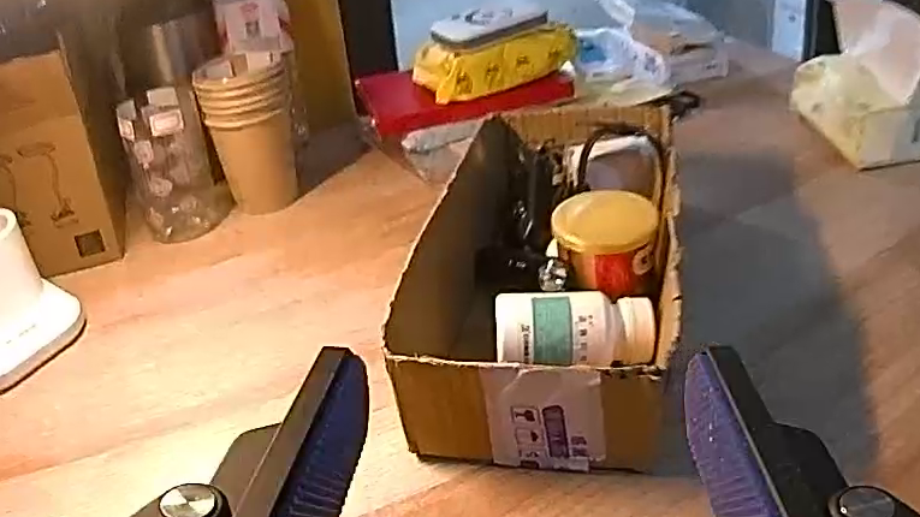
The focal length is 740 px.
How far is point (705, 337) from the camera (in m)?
0.388
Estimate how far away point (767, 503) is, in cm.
7.9
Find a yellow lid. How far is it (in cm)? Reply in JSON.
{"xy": [593, 223], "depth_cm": 38.3}
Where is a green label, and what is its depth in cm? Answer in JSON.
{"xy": [546, 310], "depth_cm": 34.6}
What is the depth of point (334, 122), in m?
0.685
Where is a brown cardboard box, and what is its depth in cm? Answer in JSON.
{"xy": [25, 125], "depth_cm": 42.5}
